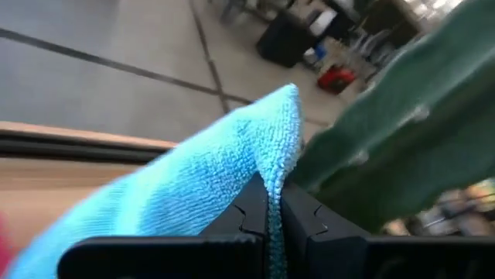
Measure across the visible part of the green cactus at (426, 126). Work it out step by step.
Actual size ≈ 6.5 cm
Edge pixels: (380, 78), (479, 181)
Size in the image = √((479 - 380)² + (181 - 78)²) = 143 px
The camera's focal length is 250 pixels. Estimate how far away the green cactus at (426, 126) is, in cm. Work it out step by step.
Distance from the camera = focal length · actual size / size in the image = 250 · 6.5 / 143 = 11.4 cm
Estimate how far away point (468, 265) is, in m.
0.036
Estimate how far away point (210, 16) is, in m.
3.225
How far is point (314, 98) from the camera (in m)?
3.489
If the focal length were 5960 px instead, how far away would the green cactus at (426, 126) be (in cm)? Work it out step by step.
Distance from the camera = focal length · actual size / size in the image = 5960 · 6.5 / 143 = 270.9 cm
